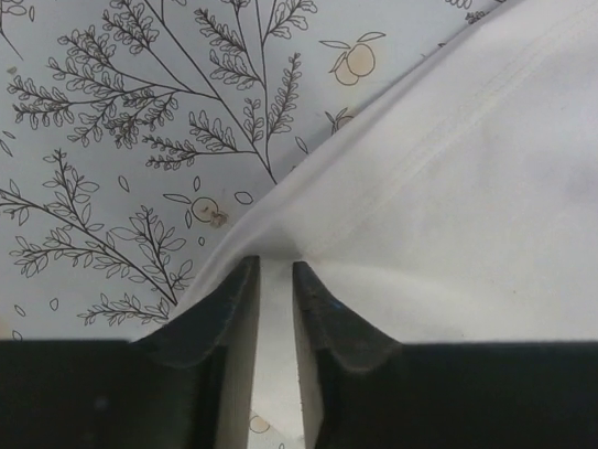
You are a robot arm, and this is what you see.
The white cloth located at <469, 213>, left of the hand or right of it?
right
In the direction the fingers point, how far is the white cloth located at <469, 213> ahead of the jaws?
1.7 cm
